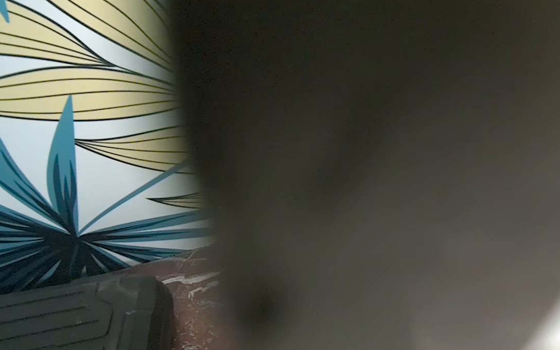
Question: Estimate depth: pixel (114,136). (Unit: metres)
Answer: 0.420 m.

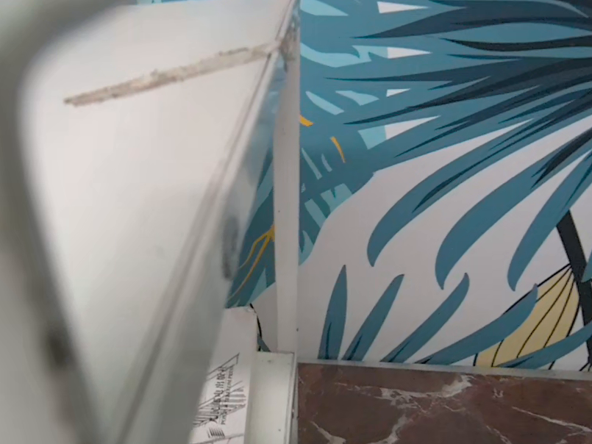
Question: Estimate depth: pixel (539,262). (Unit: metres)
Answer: 0.510 m.

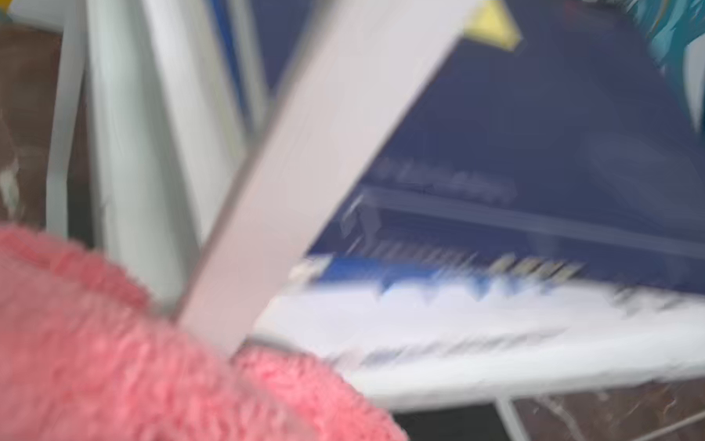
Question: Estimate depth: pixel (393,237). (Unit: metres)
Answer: 0.116 m.

